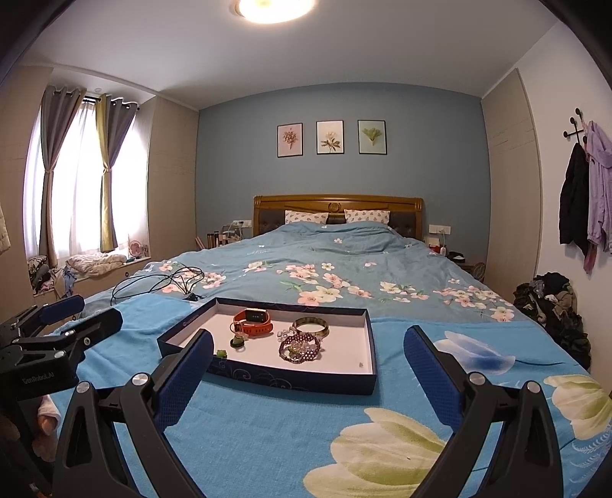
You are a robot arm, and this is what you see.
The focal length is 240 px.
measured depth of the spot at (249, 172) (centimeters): 256
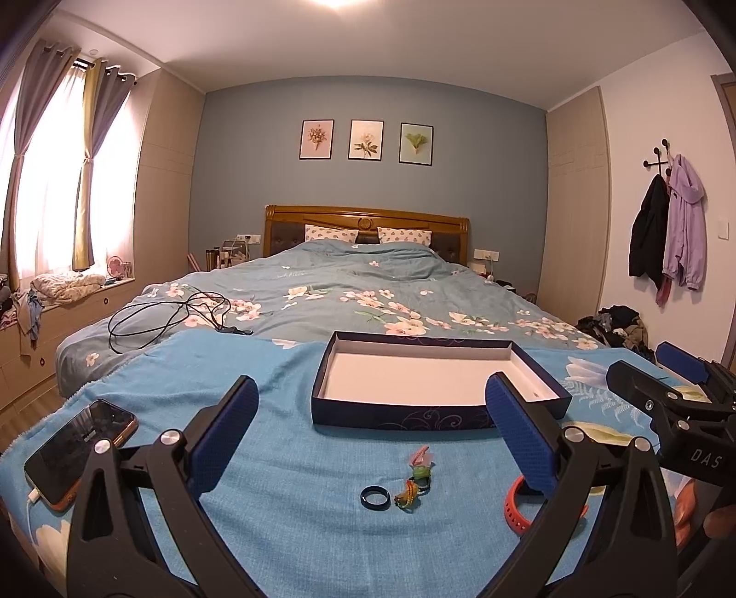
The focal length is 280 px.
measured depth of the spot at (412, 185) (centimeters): 235
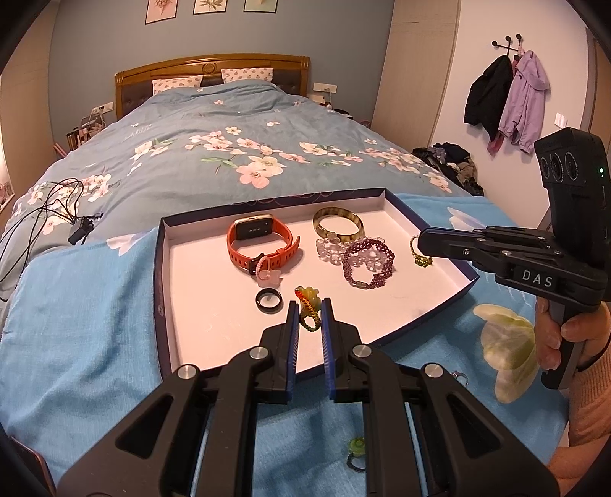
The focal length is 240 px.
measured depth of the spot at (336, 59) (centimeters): 178
